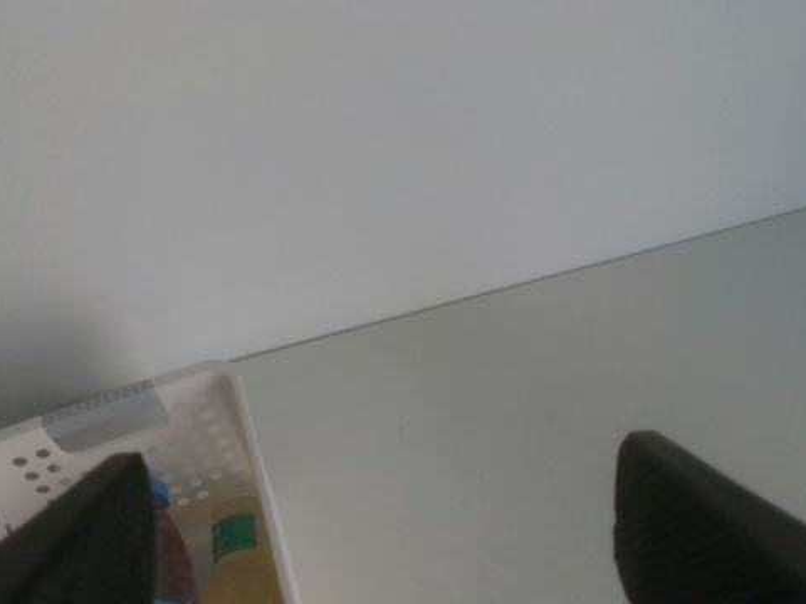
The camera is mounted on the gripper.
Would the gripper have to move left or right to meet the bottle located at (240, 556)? Left
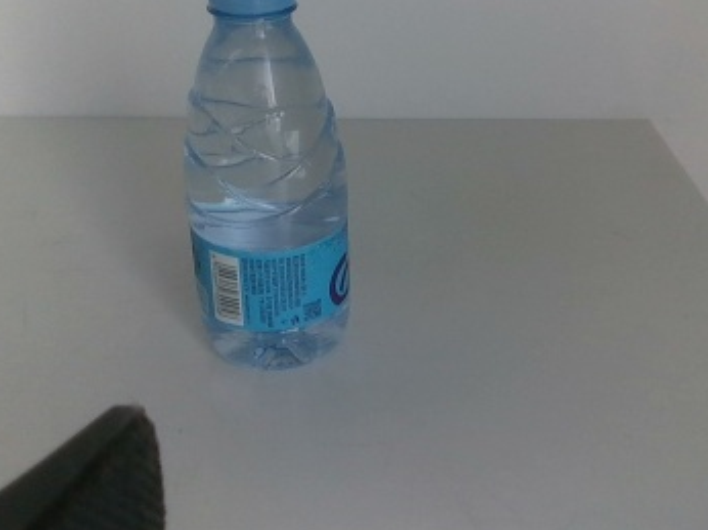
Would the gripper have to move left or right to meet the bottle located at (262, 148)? Left
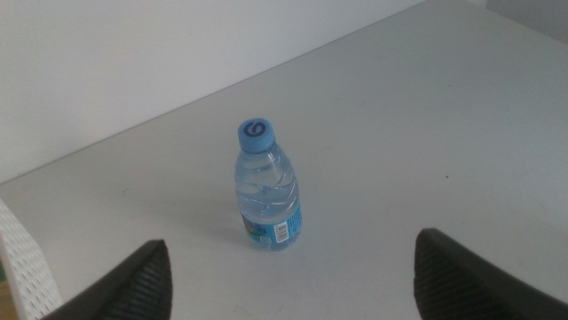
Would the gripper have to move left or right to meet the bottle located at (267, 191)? Left
